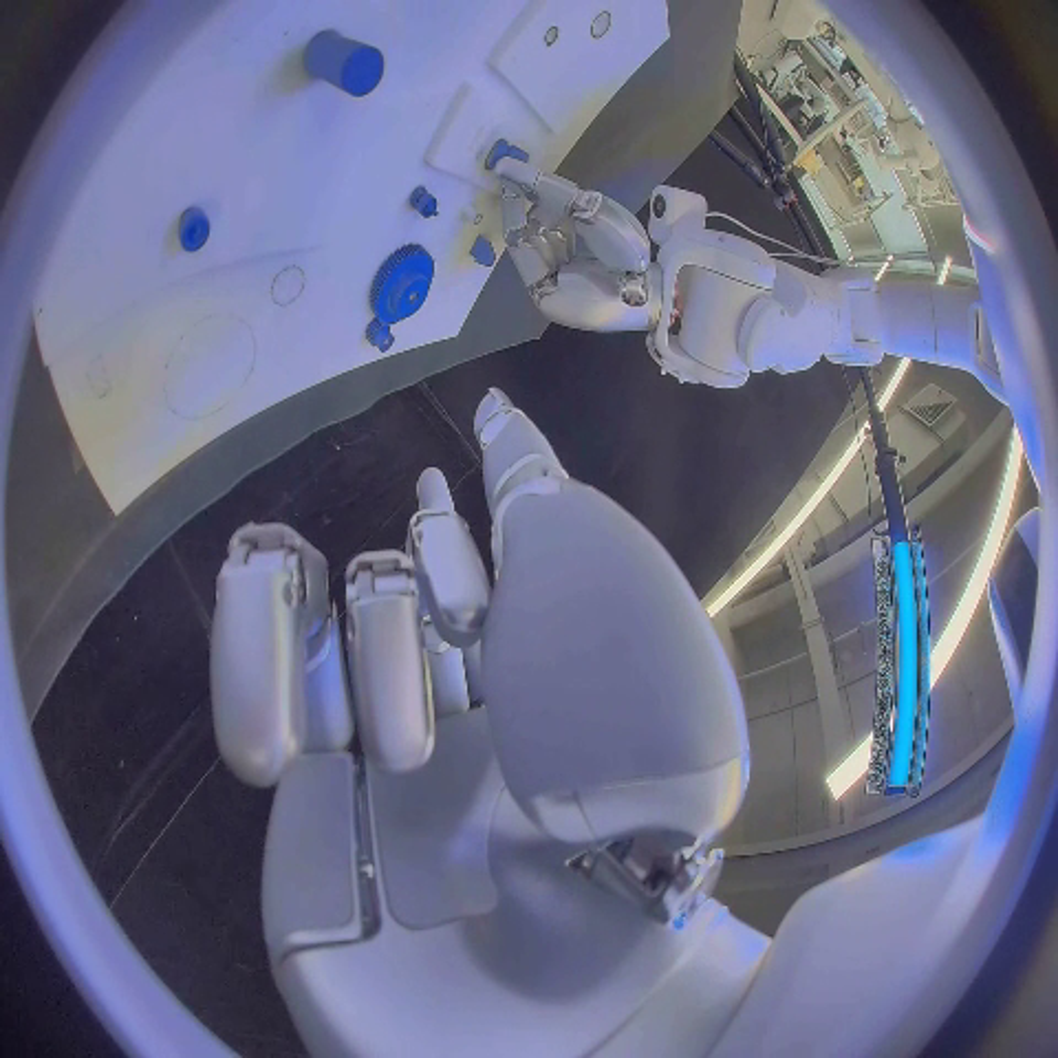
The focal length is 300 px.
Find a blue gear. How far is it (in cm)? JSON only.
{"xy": [402, 285], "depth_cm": 19.2}
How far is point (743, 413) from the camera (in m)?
0.847
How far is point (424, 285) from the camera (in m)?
0.210
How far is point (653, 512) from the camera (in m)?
1.041
